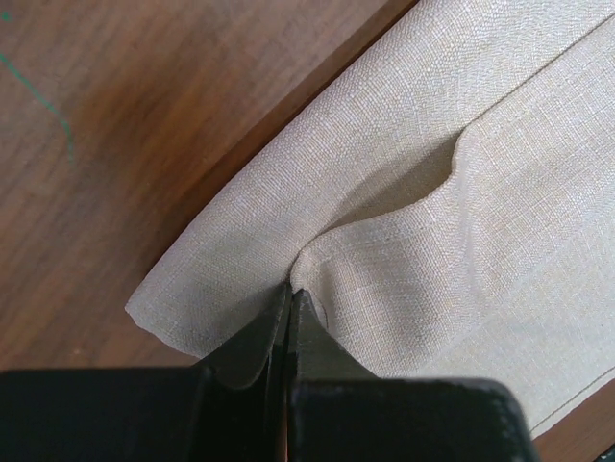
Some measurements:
Prompt: Along the viewing direction, how far away is the spot at pixel (x=26, y=251)?
Response: 119 mm.

Prompt: I'd like the distance from the camera to the spot at pixel (x=559, y=125).
Response: 145 mm.

Prompt: Please verify whether the lens is less than 60 mm from the spot at pixel (x=454, y=205).
Response: Nope.

Prompt: How far is the spot at pixel (x=352, y=83) from me, looking through this camera?
Response: 120 mm.

